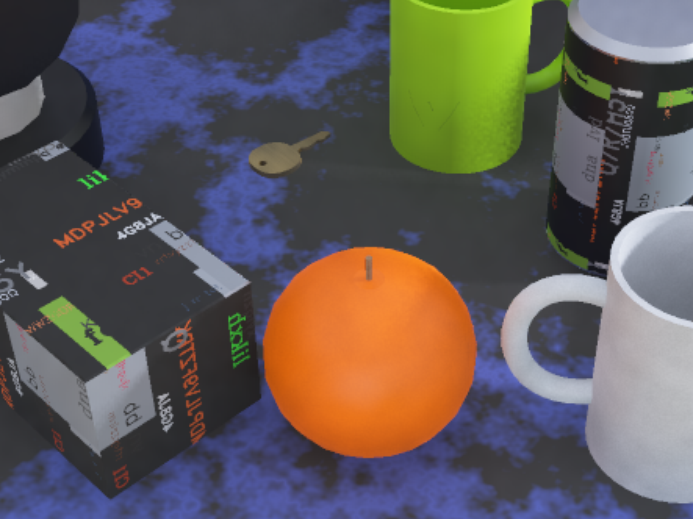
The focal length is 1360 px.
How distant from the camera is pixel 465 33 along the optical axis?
619 millimetres

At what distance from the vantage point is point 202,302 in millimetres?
508

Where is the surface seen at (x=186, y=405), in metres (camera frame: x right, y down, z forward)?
(-0.061, 0.056, 0.526)

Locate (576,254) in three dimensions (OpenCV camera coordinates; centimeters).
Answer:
(10.3, -0.3, 60.7)

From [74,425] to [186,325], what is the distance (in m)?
0.057

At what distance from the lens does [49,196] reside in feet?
1.830

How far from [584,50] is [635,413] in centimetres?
15.1

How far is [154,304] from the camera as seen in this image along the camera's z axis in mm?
508

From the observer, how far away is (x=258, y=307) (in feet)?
1.974

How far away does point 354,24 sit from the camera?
30.65 inches

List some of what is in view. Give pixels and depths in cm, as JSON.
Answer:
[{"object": "box", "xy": [86, 313], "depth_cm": 50.5}, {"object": "key", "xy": [282, 157], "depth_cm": 67.9}, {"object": "mug", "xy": [463, 53], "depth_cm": 62.6}]

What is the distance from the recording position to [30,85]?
64.2 cm

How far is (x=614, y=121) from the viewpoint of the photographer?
55.3 cm
